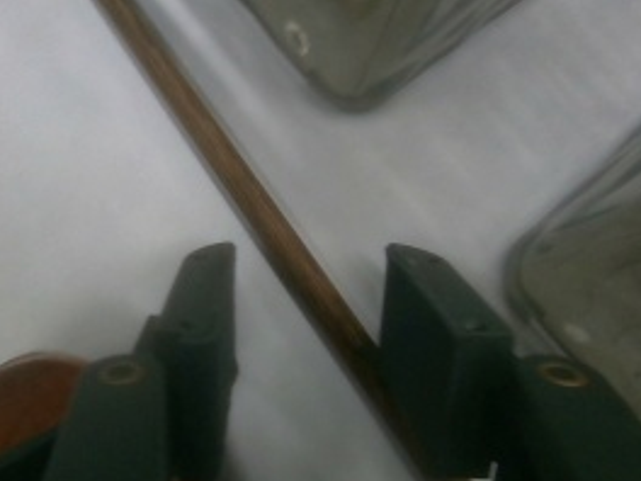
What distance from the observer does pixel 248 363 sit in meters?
0.108

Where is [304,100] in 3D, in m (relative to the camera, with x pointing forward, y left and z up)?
(0.120, 0.004, 0.031)

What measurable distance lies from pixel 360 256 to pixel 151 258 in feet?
0.147

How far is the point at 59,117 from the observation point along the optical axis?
111mm

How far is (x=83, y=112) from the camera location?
112mm

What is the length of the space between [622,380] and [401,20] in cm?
7.6

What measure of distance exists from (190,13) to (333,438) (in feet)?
0.325

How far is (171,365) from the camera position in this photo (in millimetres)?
66

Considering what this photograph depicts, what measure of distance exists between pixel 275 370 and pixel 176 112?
0.198 ft

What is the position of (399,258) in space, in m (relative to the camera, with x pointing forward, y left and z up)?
(0.090, -0.013, -0.003)

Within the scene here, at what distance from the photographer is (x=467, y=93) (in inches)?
4.98

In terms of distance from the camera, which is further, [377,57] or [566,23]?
[566,23]

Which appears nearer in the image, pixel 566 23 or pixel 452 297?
pixel 452 297

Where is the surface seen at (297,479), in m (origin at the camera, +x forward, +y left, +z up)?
(0.106, 0.005, -0.048)

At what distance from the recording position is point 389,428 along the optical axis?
11.0 cm

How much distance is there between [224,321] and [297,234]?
44 millimetres

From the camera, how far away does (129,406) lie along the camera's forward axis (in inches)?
2.28

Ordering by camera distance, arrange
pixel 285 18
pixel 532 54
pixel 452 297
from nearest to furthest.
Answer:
pixel 452 297 → pixel 285 18 → pixel 532 54

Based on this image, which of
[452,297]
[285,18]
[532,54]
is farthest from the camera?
[532,54]

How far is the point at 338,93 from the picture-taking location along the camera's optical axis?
114 millimetres

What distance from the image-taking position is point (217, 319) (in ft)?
0.233

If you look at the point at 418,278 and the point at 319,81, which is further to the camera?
the point at 319,81

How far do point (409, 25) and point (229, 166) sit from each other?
0.047m
